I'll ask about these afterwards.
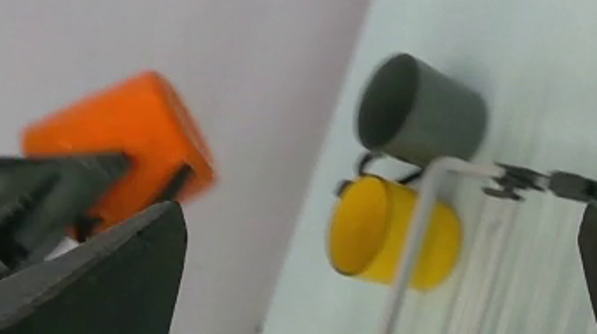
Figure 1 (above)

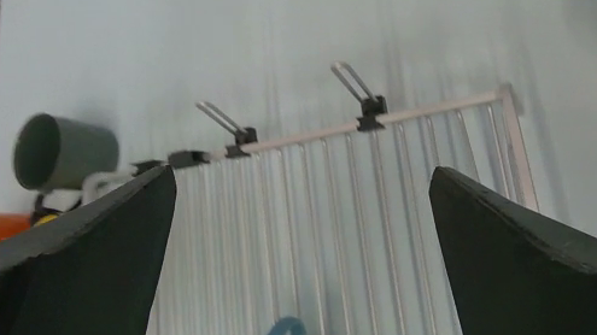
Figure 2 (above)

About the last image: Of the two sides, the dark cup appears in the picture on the left.
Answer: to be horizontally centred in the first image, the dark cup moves left.
